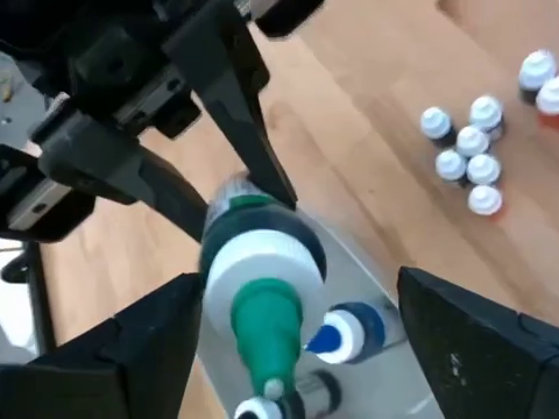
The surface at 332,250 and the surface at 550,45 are 21cm apart.
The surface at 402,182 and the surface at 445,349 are 23cm apart.
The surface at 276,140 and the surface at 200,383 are 26cm apart.
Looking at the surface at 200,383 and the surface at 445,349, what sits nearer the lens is the surface at 445,349.
